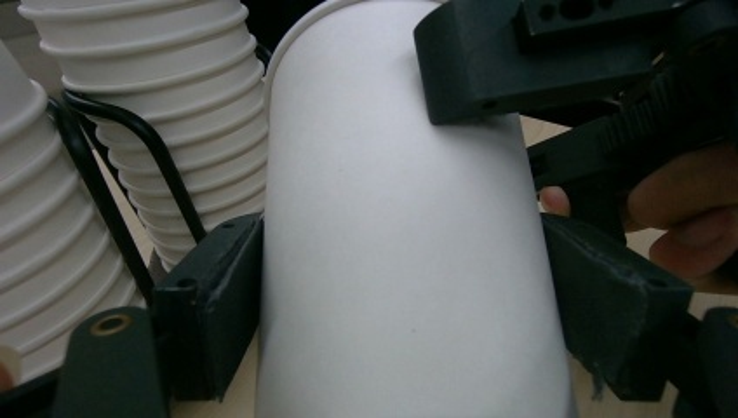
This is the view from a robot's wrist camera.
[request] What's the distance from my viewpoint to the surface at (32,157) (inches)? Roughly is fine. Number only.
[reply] 5
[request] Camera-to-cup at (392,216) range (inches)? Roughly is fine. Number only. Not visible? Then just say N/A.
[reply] 3
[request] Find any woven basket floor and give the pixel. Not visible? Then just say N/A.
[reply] N/A
